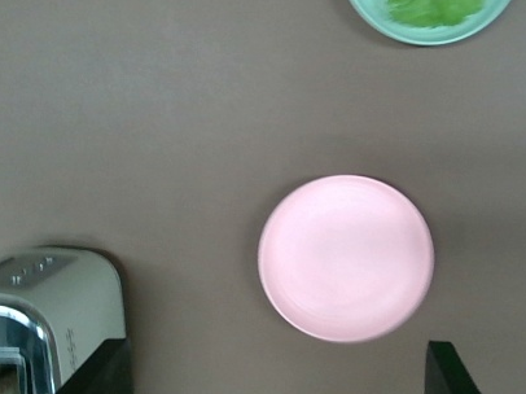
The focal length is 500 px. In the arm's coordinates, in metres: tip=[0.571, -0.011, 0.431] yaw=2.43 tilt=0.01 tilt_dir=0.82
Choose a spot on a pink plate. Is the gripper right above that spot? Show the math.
Pink plate: at (345, 244)
Going straight down, the gripper lands at: (301, 199)
Gap right in the image: about 0.050 m
Gap up in the image: about -0.055 m
Image right, in the arm's axes = (cos(yaw), sin(yaw)) = (cos(2.43), sin(2.43)) = (-0.757, 0.653)
Image up, in the arm's axes = (-sin(yaw), cos(yaw)) = (-0.653, -0.757)
Move = gap right * image right + gap up * image up = 0.050 * (-0.757, 0.653) + (-0.055) * (-0.653, -0.757) = (-0.002, 0.074) m
Target = tip + move = (0.571, -0.011) + (-0.002, 0.074) = (0.569, 0.063) m
Distance to move = sqrt((-0.002)^2 + 0.074^2) = 0.074 m
Lined up (within 0.02 m)? 0.074 >= 0.02, so no
